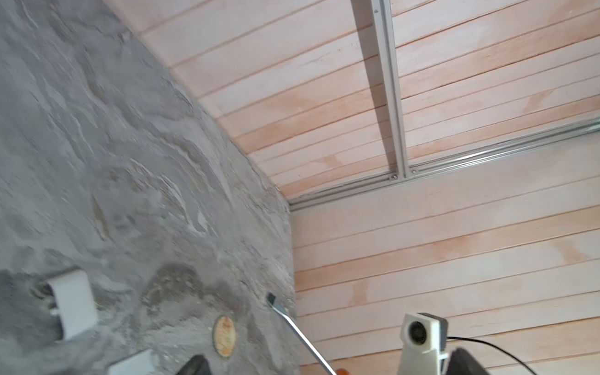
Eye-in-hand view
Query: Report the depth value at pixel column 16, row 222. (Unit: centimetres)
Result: The estimated depth of pixel column 16, row 222 from the camera is 29.4 centimetres.
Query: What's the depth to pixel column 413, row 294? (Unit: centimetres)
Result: The distance from the camera to pixel column 413, row 294 is 81.8 centimetres.
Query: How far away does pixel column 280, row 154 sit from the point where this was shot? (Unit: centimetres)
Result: Pixel column 280, row 154 is at a depth of 84.1 centimetres.
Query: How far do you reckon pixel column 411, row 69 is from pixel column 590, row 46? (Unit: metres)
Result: The Euclidean distance from pixel column 411, row 69 to pixel column 590, row 46 measures 0.399 metres.
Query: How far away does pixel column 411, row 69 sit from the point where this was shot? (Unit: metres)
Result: From the viewpoint of this photo, pixel column 411, row 69 is 0.644 metres away.
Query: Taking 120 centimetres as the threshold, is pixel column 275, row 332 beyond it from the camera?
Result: No
